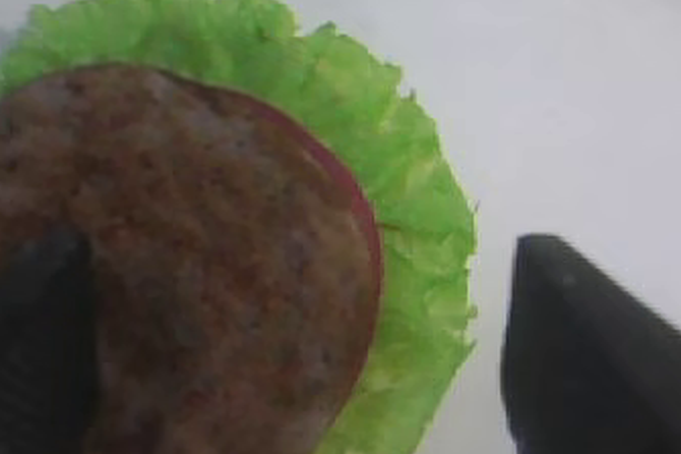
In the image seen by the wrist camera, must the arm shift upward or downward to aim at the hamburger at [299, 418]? down
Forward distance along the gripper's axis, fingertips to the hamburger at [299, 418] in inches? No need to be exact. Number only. 2
